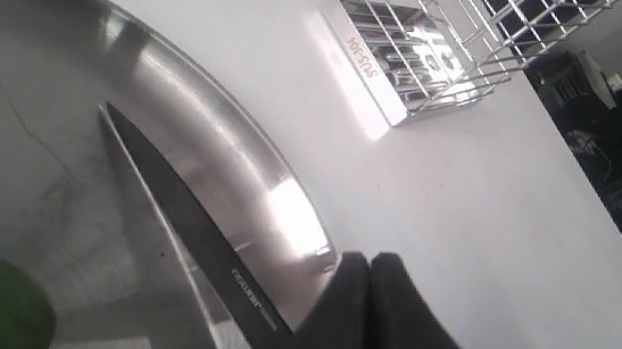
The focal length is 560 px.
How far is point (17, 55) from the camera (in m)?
0.19
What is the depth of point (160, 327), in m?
0.18
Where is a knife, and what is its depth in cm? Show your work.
Position in the image: (241, 293)
Edges: (181, 239), (211, 219)
Size in pixels = sqrt((211 - 181)^2 + (239 - 219)^2) = 36 px
Real size: about 1.2 cm
Depth = focal length * real size / size in pixels = 560 * 1.2 / 36 = 18.7 cm
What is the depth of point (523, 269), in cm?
39.2
